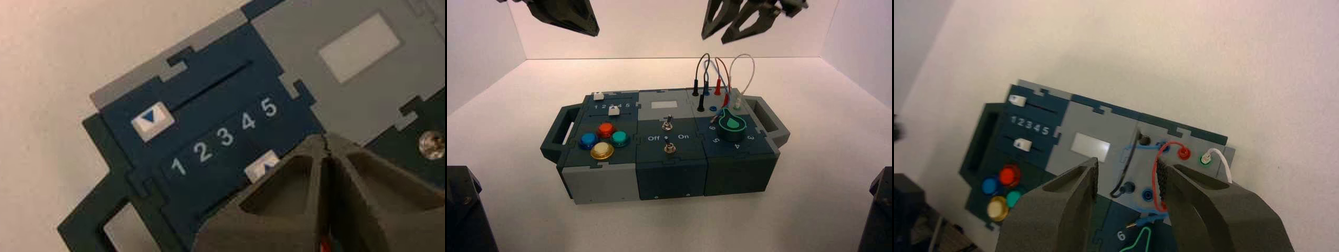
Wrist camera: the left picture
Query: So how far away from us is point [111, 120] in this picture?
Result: 11.3 inches
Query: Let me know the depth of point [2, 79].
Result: 14.9 inches
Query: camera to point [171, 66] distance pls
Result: 11.6 inches
